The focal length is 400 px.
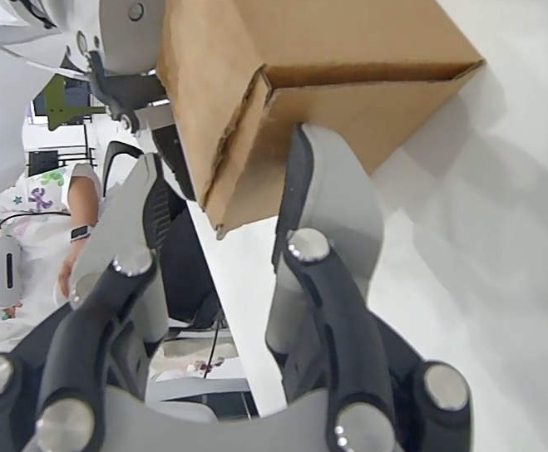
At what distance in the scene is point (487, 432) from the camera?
6.32 inches

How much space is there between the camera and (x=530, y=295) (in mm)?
133

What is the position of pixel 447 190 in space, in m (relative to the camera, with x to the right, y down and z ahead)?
(0.064, -0.013, 0.152)

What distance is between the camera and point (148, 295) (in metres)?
0.084

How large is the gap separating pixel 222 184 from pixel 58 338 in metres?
0.080

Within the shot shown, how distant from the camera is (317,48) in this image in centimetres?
10.3

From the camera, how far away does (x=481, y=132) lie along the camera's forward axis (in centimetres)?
13.4

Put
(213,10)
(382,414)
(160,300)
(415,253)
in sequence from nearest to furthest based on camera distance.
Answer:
(382,414) → (160,300) → (213,10) → (415,253)

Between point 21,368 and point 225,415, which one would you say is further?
point 225,415

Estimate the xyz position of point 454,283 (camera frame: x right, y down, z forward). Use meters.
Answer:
(0.067, 0.021, 0.160)

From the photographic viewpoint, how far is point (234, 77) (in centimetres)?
10.8

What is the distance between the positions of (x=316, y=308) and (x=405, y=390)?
0.79 inches

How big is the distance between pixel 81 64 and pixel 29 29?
5.51 inches

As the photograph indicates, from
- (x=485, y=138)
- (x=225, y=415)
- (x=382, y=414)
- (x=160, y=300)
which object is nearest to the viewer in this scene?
(x=382, y=414)

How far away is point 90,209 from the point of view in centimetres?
87.9

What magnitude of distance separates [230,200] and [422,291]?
0.300ft

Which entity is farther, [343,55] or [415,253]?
[415,253]

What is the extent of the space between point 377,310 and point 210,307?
0.701 metres

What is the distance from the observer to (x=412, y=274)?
0.585ft

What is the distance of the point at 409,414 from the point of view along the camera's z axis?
0.239ft

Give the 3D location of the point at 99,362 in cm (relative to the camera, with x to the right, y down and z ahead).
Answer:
(-3.0, 2.3, 6.7)

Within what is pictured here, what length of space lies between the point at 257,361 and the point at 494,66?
308mm
